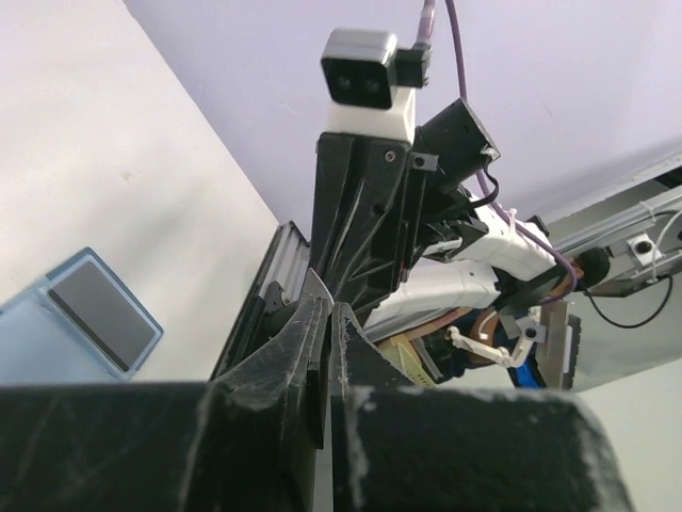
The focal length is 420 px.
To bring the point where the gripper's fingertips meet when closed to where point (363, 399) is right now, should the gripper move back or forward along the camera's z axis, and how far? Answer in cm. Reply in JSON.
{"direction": "back", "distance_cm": 11.6}

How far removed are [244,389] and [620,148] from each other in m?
0.926

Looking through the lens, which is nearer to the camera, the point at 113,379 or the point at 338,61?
the point at 338,61

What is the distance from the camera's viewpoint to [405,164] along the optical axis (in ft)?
0.808

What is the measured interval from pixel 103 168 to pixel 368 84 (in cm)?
31.3

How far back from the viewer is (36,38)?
415 mm

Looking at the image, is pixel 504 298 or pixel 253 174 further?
pixel 253 174

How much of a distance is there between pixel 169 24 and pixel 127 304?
20.23 inches

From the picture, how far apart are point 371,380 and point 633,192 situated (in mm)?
993

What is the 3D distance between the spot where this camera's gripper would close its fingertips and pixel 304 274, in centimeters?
62.2

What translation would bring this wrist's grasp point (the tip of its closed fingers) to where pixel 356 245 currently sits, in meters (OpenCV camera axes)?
(0.011, -0.024, 0.088)

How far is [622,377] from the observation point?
2.311m

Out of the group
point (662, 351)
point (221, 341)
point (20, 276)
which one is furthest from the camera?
point (662, 351)

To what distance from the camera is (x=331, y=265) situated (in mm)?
234

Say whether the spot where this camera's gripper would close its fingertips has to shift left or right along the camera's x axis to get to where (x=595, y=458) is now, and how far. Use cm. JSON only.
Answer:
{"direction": "right", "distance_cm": 2.3}

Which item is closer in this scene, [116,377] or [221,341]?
[116,377]

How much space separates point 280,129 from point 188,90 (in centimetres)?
16.7

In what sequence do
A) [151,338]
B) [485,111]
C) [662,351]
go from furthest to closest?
1. [662,351]
2. [485,111]
3. [151,338]

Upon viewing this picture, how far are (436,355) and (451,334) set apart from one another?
9.9 cm

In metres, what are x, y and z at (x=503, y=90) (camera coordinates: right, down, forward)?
(0.277, -0.298, 0.727)

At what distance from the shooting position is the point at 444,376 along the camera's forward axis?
1.588m

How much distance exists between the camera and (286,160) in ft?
2.507

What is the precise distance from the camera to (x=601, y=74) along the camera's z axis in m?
0.716

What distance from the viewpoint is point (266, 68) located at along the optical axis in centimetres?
68.7

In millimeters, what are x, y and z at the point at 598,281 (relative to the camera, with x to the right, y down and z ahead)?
(438, 36, 716)

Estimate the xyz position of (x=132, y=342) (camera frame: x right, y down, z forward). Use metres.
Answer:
(-0.181, 0.070, 0.352)

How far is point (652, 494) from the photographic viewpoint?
191.7 centimetres
